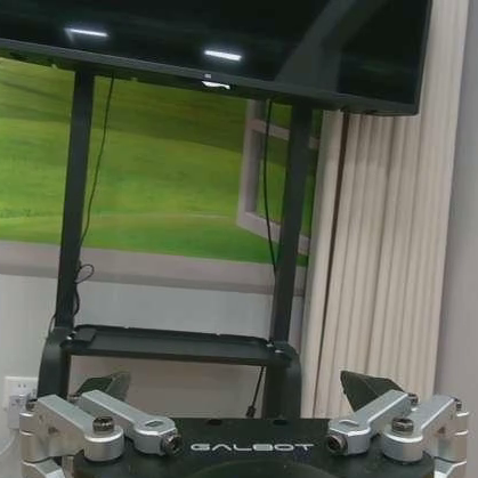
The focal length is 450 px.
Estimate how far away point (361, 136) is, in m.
1.117
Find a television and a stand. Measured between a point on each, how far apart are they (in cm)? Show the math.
Television: pixel (199, 47), depth ≈ 91.3 cm
Stand: pixel (176, 343), depth ≈ 99.5 cm
Gap in the image plane ≈ 62.5 cm
Depth gap = 99.5 - 91.3 = 8.2 cm
Straight-line distance = √(gap in the image plane² + depth gap²) = √(62.5² + 8.2²) = 63.0 cm
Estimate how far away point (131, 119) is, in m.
1.132
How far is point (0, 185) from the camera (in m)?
1.084
